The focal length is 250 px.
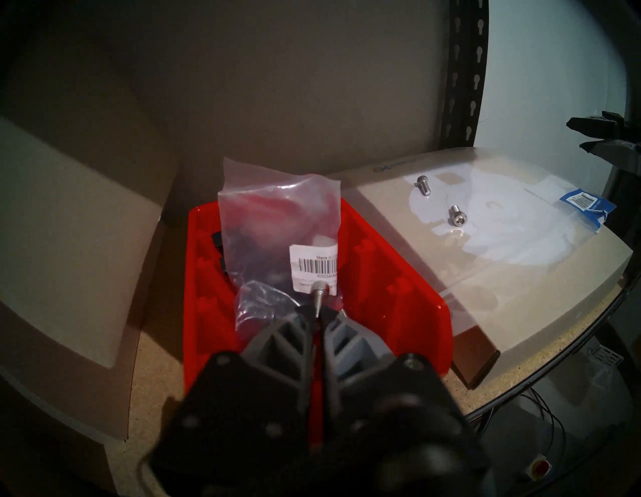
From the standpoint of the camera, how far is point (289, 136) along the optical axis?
30.8 cm

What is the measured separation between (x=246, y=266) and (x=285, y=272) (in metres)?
0.02

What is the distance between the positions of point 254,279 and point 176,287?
13.4 centimetres

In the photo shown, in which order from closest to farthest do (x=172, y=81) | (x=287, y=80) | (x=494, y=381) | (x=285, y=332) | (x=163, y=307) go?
1. (x=285, y=332)
2. (x=494, y=381)
3. (x=163, y=307)
4. (x=172, y=81)
5. (x=287, y=80)

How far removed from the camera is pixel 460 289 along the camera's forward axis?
0.13 m

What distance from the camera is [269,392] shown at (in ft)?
0.21

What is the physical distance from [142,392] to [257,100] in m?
0.30

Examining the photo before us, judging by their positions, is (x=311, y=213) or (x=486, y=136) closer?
(x=311, y=213)

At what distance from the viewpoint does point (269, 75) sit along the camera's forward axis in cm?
25.7

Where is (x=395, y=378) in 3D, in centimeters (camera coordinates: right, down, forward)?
(2.4, 4.0, 7.0)

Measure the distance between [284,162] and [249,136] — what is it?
57 millimetres

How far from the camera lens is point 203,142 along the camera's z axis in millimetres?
279

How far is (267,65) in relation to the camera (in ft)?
0.82

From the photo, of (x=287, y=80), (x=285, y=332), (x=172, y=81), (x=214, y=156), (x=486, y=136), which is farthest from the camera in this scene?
(x=486, y=136)

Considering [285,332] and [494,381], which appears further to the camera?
[494,381]

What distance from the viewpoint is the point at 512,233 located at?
158 millimetres

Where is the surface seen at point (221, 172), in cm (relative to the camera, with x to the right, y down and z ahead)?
(-12.7, -9.7, 30.9)

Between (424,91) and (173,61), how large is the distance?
0.32m

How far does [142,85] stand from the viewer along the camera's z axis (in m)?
0.22

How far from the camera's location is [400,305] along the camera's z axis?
4.22 inches

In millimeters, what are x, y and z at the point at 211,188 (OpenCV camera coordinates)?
(-143, -78, 316)

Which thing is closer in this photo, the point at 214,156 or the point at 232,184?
the point at 232,184

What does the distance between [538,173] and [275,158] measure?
30.9cm
